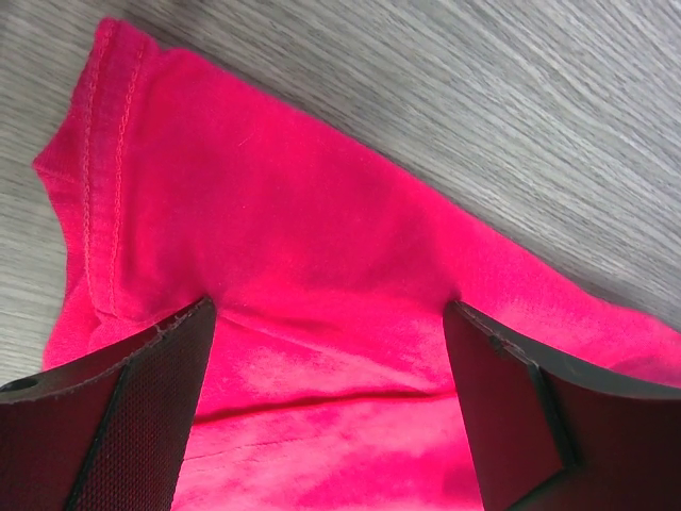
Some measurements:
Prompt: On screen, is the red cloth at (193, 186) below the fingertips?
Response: No.

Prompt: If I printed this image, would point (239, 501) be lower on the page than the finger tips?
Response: Yes.

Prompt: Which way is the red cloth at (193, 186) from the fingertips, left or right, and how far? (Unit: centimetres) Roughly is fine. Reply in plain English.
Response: The left/right gap between the gripper fingers and the red cloth at (193, 186) measures 4 centimetres left.

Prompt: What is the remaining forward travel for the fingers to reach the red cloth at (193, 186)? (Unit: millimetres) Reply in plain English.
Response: The axial distance from the jaws to the red cloth at (193, 186) is 16 millimetres.

